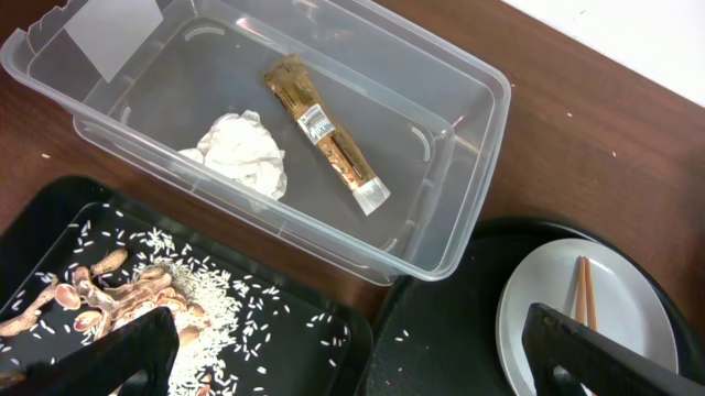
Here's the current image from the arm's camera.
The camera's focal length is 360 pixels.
Question: To point directly at the gold-brown wrapper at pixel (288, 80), which way does the arm need to shift in the wrist camera view, upward or downward? Reply in plain English.
Answer: In the camera picture, the vertical way to aim at the gold-brown wrapper is up.

Question: The gold-brown wrapper: still ahead of the fingertips after they advance 7 inches in the direction they face?
Answer: Yes.

Question: Project the fingertip-to-black rectangular tray at pixel (38, 241) vector onto the approach axis: how long is it? No need to be exact. Reply in plain English.
Answer: In the pointing direction, the distance still to close between the jaws and the black rectangular tray at pixel (38, 241) is 6 inches.

